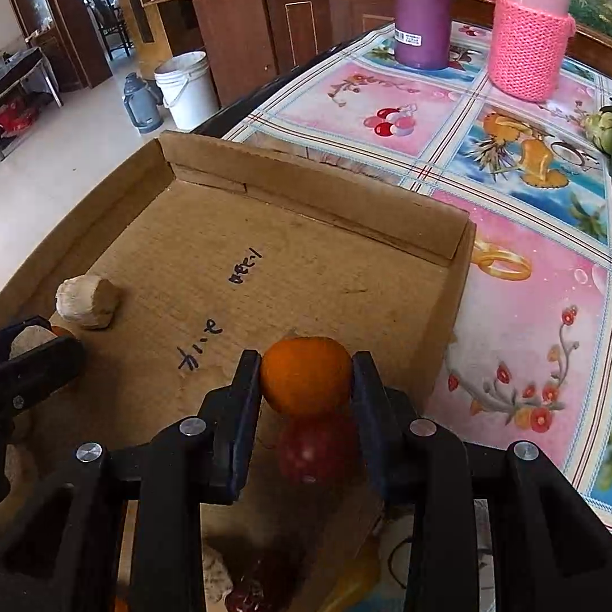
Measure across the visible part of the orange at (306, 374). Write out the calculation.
Physical span ≈ 2.6 cm
Edges: (306, 337), (306, 416)
Span in the image = 416 - 337 = 79 px
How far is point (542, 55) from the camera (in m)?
0.219
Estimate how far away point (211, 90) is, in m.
1.606
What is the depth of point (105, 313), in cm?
15.9
